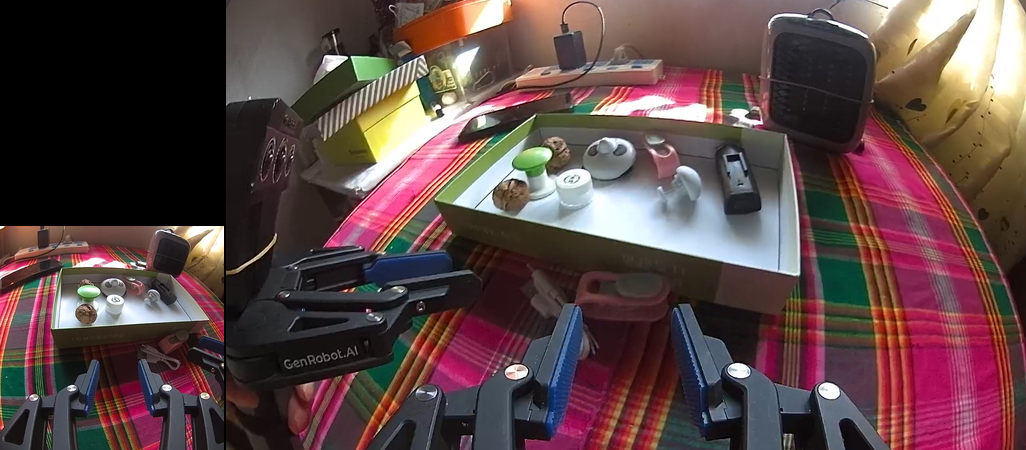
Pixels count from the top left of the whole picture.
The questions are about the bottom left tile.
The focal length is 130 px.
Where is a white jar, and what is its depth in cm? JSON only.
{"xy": [115, 303], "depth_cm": 18.5}
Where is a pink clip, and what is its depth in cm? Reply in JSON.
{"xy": [135, 285], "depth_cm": 23.2}
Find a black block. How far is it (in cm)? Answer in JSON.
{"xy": [164, 291], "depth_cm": 24.2}
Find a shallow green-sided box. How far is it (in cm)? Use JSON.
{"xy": [118, 335], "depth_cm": 15.1}
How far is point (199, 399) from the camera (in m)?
0.061
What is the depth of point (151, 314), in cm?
21.6
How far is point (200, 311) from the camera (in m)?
0.205
